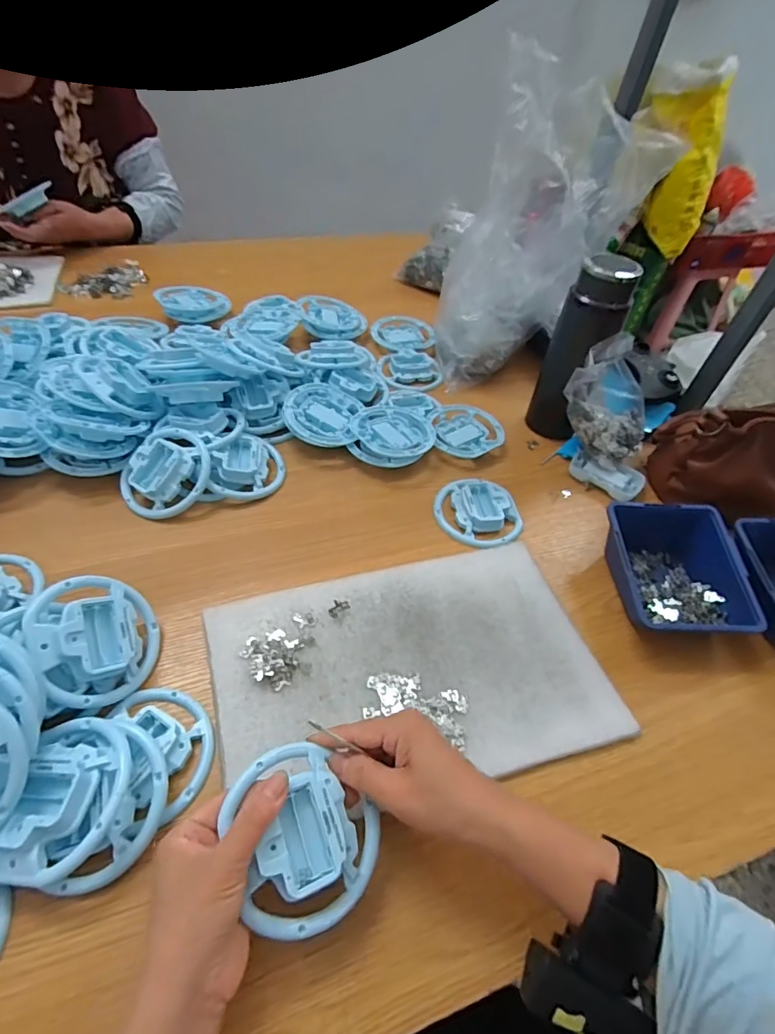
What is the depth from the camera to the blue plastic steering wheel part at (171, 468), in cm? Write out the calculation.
Opposite edges: (165, 429), (165, 520)
Physical size across the line of sight ≈ 10.0 cm
Apparent size = 520 - 429 = 91 px
Focal length ≈ 490 px
Depth = focal length * physical size / apparent size = 490 * 10.0 / 91 = 53.8 cm
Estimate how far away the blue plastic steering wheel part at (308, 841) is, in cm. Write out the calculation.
Opposite edges: (300, 741), (300, 941)
Physical size across the line of sight ≈ 12.7 cm
Apparent size = 941 - 741 = 200 px
Depth = focal length * physical size / apparent size = 490 * 12.7 / 200 = 31.1 cm
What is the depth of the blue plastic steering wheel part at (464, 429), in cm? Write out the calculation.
Opposite edges: (435, 433), (505, 433)
Physical size across the line of sight ≈ 9.4 cm
Apparent size = 505 - 435 = 70 px
Depth = focal length * physical size / apparent size = 490 * 9.4 / 70 = 65.8 cm
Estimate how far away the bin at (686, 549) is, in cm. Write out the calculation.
Opposite edges: (609, 505), (766, 629)
Physical size across the line of sight ≈ 20.6 cm
Apparent size = sqrt((766 - 609)^2 + (629 - 505)^2) = 200 px
Depth = focal length * physical size / apparent size = 490 * 20.6 / 200 = 50.5 cm
